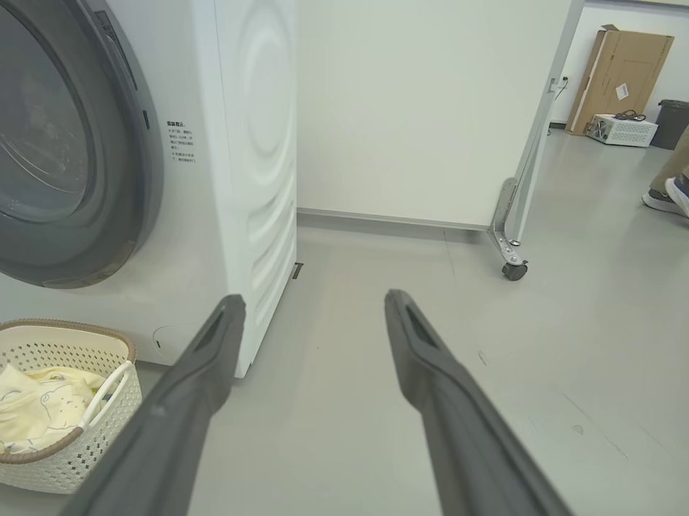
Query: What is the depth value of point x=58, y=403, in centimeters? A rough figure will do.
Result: Roughly 45 cm.
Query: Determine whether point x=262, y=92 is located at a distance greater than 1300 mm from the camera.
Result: No
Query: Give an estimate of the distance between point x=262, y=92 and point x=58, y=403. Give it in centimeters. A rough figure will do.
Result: Approximately 53 cm.
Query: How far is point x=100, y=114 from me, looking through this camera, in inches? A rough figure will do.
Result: 15 in or so.
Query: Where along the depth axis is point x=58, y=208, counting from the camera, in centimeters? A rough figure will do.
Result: Maybe 51 cm.
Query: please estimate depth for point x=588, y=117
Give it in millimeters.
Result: Its depth is about 2678 mm.
